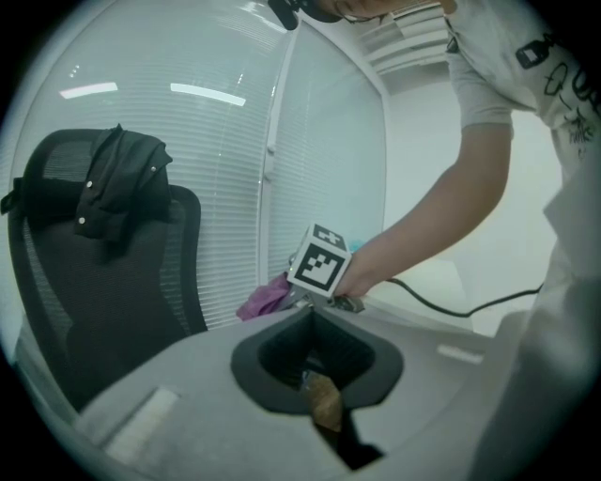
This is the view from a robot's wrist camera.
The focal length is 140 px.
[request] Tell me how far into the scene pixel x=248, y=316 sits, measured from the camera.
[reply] 23.6 cm
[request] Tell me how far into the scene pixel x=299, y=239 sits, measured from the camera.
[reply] 63.0 cm
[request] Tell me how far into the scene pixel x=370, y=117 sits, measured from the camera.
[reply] 89.5 cm
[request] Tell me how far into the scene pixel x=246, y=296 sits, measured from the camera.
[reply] 51.3 cm
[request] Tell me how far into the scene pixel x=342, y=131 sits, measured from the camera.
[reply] 71.3 cm
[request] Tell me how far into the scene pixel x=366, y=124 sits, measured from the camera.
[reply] 86.7 cm
